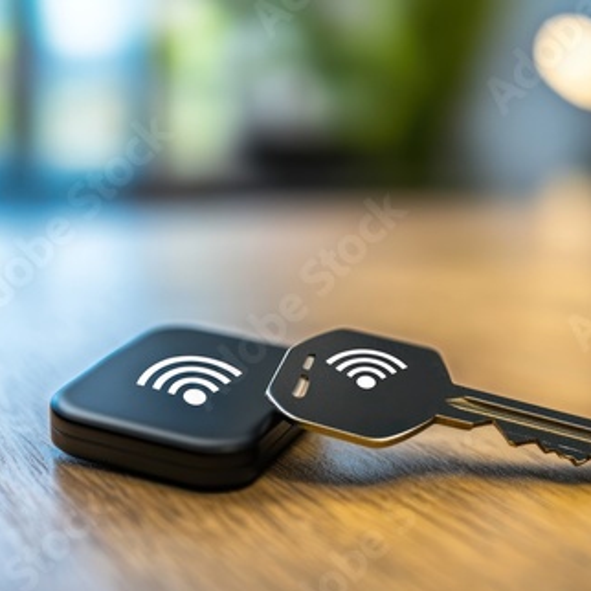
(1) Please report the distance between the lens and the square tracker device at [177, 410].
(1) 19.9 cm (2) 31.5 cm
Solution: 1
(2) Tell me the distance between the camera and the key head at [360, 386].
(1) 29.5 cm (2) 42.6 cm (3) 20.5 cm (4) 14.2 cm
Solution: 3
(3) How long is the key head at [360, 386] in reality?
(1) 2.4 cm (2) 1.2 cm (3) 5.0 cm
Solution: 1
